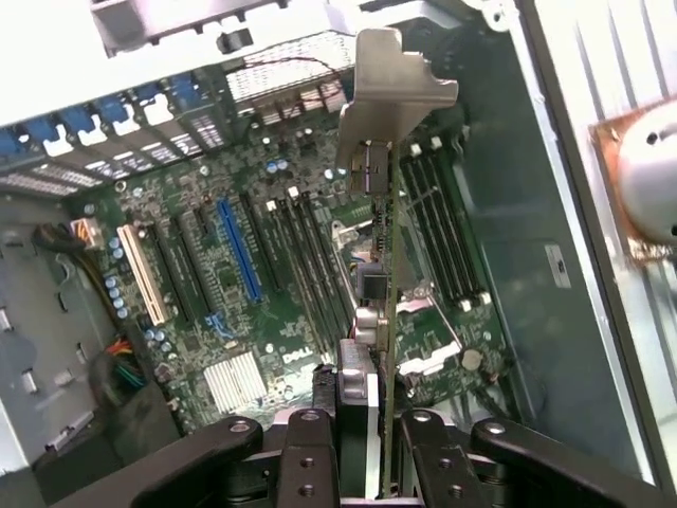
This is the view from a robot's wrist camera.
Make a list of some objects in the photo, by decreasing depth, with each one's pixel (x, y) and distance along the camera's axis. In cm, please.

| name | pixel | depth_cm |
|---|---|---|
| silver round metal part | [646, 169] | 39.4 |
| silver round metal part | [472, 360] | 39.0 |
| green motherboard | [253, 250] | 36.5 |
| silver heatsink | [235, 382] | 36.3 |
| black cable bundle | [50, 237] | 28.6 |
| silver round metal part | [366, 318] | 14.8 |
| silver round metal part | [368, 336] | 14.7 |
| silver round metal part | [494, 428] | 10.1 |
| silver round metal part | [240, 427] | 10.0 |

